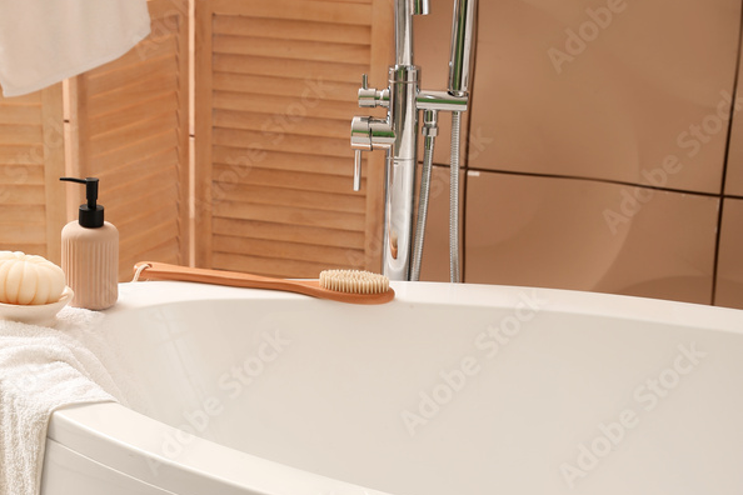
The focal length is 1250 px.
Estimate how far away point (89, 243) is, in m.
1.814
